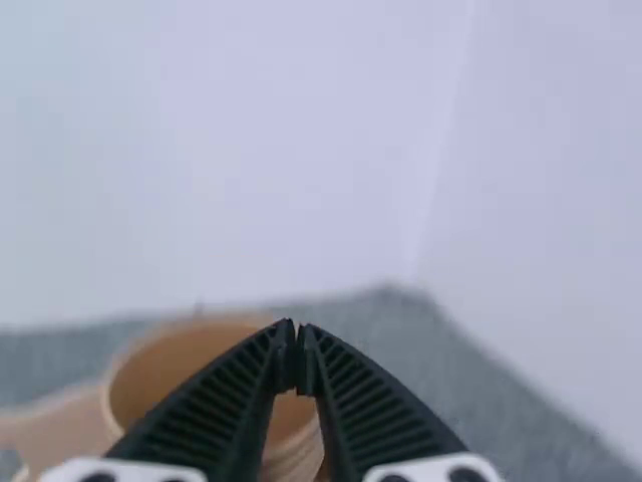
viewer distance to the stacked paper cups at (169,364) (millimeters) = 166
viewer distance to pixel (458,48) (millimeters) = 579
viewer distance to pixel (321,124) (millimeters) = 521
viewer distance to pixel (253,343) (millimeters) = 117
viewer distance to pixel (625,389) (millimeters) = 433
